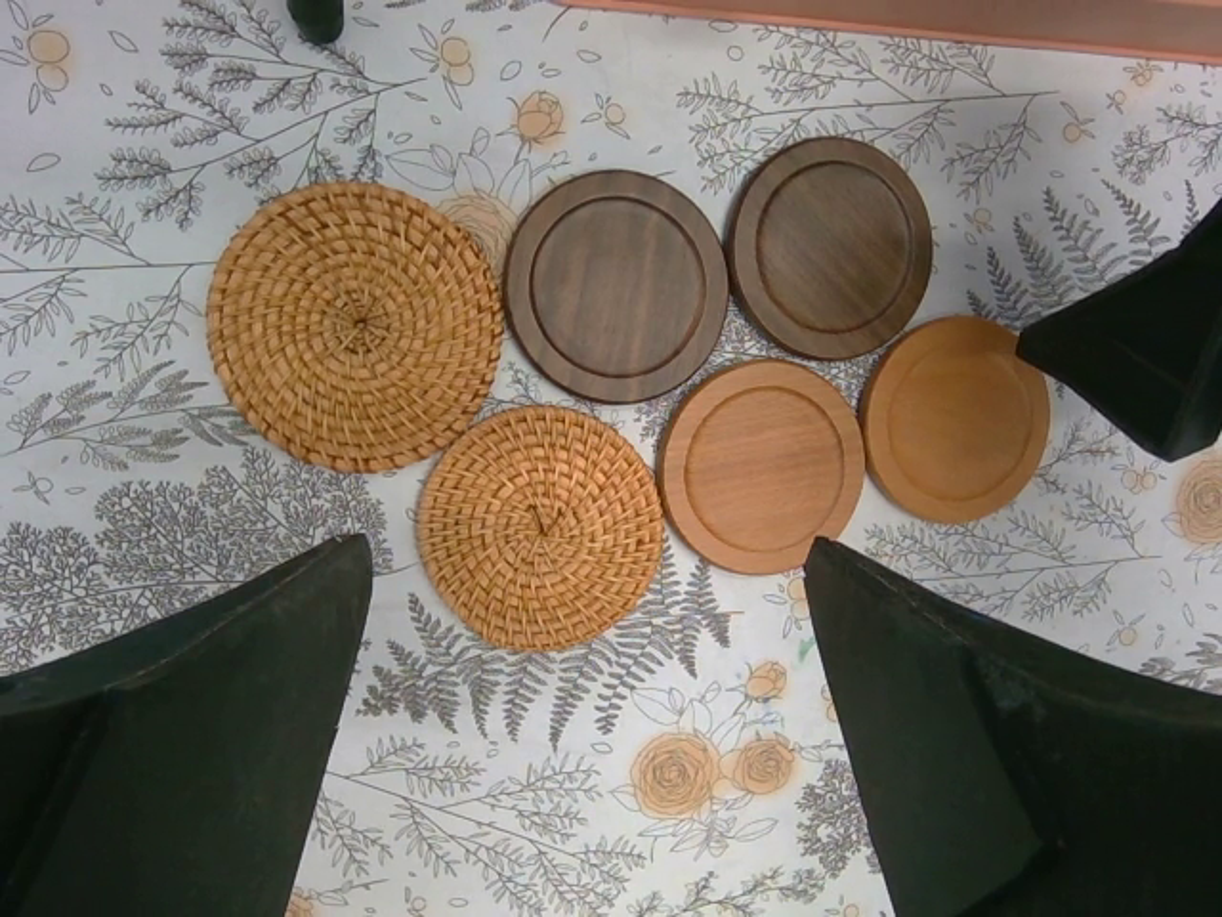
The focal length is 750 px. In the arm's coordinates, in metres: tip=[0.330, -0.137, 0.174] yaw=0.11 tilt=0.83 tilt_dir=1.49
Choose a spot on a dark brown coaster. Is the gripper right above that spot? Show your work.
Dark brown coaster: pixel (617, 285)
Going straight down, the gripper lands at: (518, 485)
Error right in the image ≈ 0.039 m
Error up in the image ≈ 0.078 m
Image right, in the arm's axes = (cos(yaw), sin(yaw)) = (cos(0.11), sin(0.11)) = (0.994, 0.110)
Image up, in the arm's axes = (-sin(yaw), cos(yaw)) = (-0.110, 0.994)
Move = error right * image right + error up * image up = 0.039 * (0.994, 0.110) + 0.078 * (-0.110, 0.994) = (0.030, 0.082) m
Goal = tip + move = (0.330, -0.137) + (0.030, 0.082) = (0.360, -0.055) m
Distance to move = sqrt(0.030^2 + 0.082^2) = 0.087 m
Lined up (within 0.02 m)? 0.087 >= 0.02, so no
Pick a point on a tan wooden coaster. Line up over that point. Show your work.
Tan wooden coaster: pixel (957, 409)
Going straight down, the gripper lands at: (518, 485)
Error right in the image ≈ 0.189 m
Error up in the image ≈ 0.030 m
Image right, in the arm's axes = (cos(yaw), sin(yaw)) = (cos(0.11), sin(0.11)) = (0.994, 0.110)
Image up, in the arm's axes = (-sin(yaw), cos(yaw)) = (-0.110, 0.994)
Move = error right * image right + error up * image up = 0.189 * (0.994, 0.110) + 0.030 * (-0.110, 0.994) = (0.185, 0.051) m
Goal = tip + move = (0.330, -0.137) + (0.185, 0.051) = (0.515, -0.086) m
Distance to move = sqrt(0.185^2 + 0.051^2) = 0.192 m
Lined up before moving (within 0.02 m)? 0.192 >= 0.02, so no
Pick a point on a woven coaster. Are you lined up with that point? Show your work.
Woven coaster: pixel (354, 304)
Going straight down, the gripper lands at: (518, 485)
Error right in the image ≈ -0.061 m
Error up in the image ≈ 0.068 m
Image right, in the arm's axes = (cos(yaw), sin(yaw)) = (cos(0.11), sin(0.11)) = (0.994, 0.110)
Image up, in the arm's axes = (-sin(yaw), cos(yaw)) = (-0.110, 0.994)
Move = error right * image right + error up * image up = -0.061 * (0.994, 0.110) + 0.068 * (-0.110, 0.994) = (-0.068, 0.061) m
Goal = tip + move = (0.330, -0.137) + (-0.068, 0.061) = (0.262, -0.076) m
Distance to move = sqrt((-0.068)^2 + 0.061^2) = 0.091 m
Lined up (within 0.02 m)? 0.091 >= 0.02, so no
